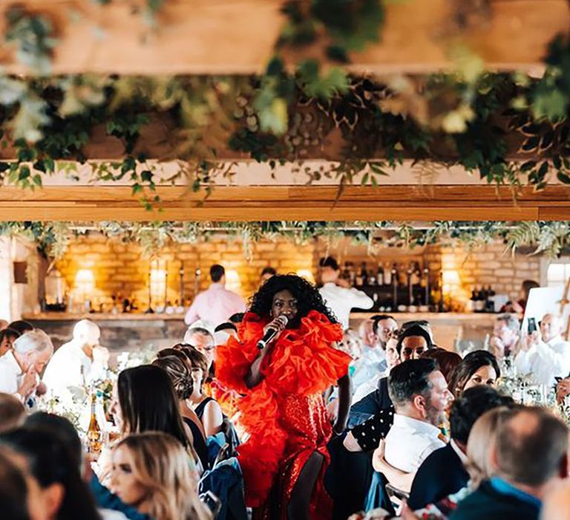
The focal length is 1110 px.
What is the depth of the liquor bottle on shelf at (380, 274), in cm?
1498.4
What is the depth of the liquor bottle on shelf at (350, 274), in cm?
1507.0
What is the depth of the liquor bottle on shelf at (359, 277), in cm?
1504.7
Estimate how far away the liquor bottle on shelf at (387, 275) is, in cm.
1499.2
